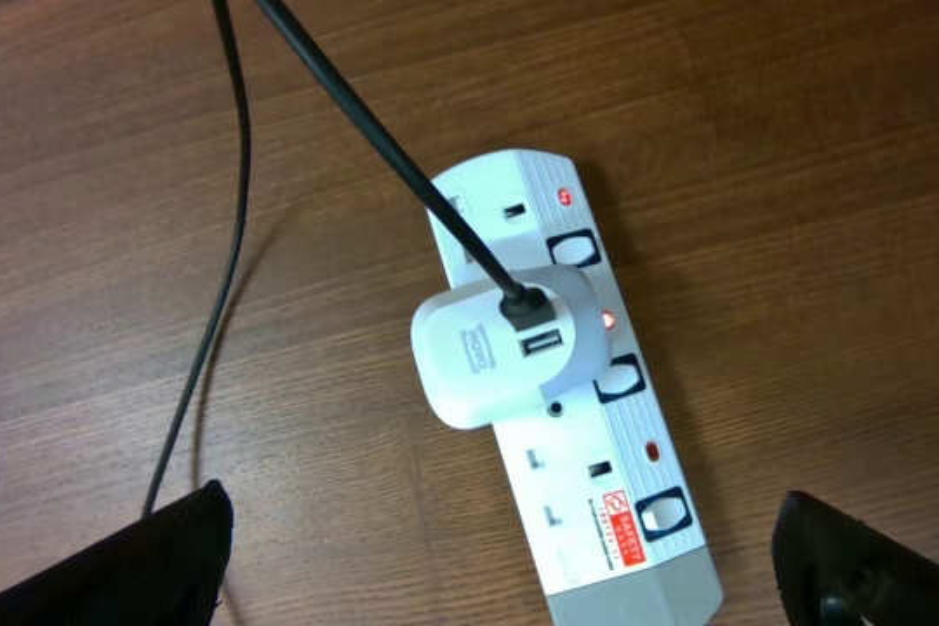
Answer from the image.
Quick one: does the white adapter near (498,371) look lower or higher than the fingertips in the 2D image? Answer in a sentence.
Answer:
In the 2D image, the white adapter near (498,371) appears higher than the fingertips.
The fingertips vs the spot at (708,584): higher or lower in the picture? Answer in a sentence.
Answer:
In the picture, the fingertips appear higher than the spot at (708,584).
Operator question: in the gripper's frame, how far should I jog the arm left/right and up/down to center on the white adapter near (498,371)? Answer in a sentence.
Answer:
To center the white adapter near (498,371) on the tool axis, the gripper moves 2mm left and 28mm down.
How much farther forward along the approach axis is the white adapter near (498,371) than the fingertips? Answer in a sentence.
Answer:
The white adapter near (498,371) lies ahead of the gripper tips, along the gripper axis, by 96mm.
